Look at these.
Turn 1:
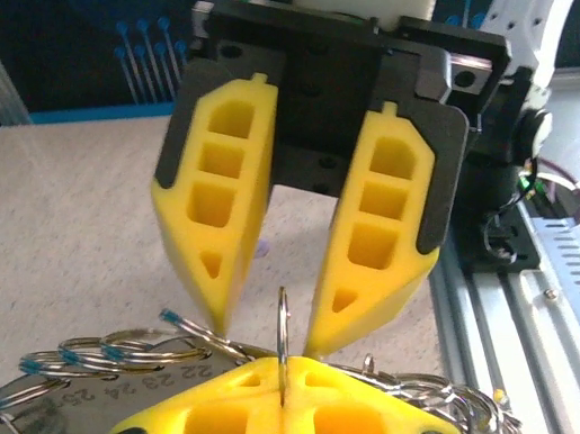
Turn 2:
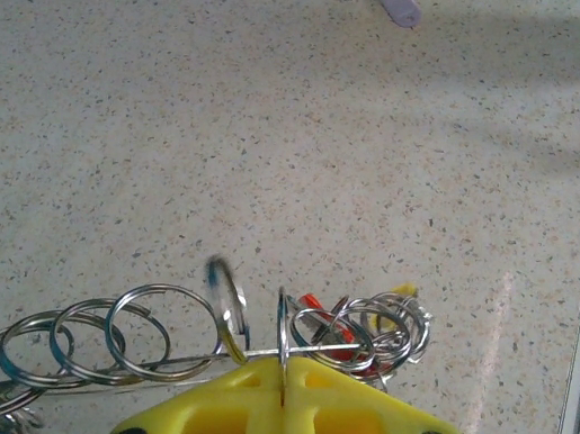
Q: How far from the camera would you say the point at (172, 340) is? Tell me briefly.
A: 24.5cm from the camera.
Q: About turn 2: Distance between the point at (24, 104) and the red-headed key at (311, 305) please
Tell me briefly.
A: About 24.9cm apart.
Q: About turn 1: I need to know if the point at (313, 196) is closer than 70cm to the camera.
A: Yes.
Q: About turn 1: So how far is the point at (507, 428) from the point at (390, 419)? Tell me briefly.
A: They're about 28.7cm apart.
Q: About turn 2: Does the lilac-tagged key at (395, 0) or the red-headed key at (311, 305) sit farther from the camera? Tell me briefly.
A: That would be the lilac-tagged key.
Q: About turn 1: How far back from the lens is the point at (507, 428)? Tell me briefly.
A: Roughly 29.5cm from the viewpoint.
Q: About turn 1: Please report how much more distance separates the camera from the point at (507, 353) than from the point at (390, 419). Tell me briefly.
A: Looks like 27.9cm.
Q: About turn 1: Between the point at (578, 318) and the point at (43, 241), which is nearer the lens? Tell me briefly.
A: The point at (578, 318) is nearer.
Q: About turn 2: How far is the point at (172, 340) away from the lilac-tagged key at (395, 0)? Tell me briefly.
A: Estimated: 31.1cm.
